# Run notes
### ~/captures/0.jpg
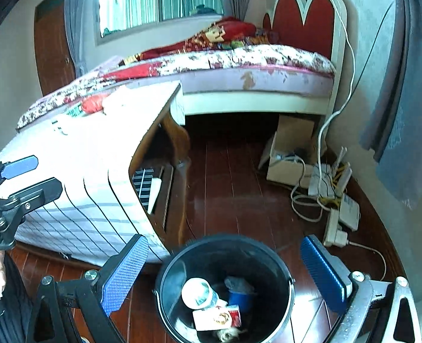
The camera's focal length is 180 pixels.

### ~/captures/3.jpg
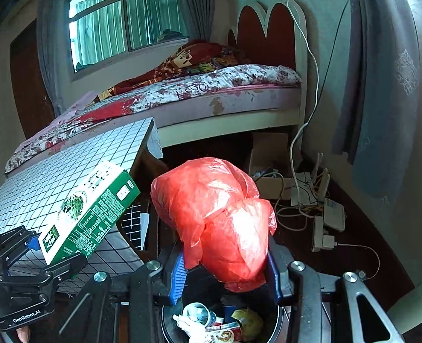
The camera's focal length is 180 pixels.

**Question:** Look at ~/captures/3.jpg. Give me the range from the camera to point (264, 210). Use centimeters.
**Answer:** 9.9

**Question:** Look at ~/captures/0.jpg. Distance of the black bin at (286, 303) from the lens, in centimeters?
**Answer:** 22.6

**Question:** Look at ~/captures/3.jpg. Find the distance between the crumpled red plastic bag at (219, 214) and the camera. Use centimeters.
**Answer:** 9.1

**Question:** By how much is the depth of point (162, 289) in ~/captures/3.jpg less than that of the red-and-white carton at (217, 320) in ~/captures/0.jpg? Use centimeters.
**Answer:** 25.6

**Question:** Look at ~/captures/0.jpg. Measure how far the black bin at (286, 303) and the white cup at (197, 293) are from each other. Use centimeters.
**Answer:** 21.2

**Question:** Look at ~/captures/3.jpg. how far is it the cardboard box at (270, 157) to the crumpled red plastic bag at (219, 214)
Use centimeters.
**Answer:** 93.2

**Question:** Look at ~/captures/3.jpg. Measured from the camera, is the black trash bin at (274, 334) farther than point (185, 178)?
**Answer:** yes

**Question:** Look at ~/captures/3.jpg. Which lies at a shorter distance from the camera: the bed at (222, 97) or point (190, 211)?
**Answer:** point (190, 211)

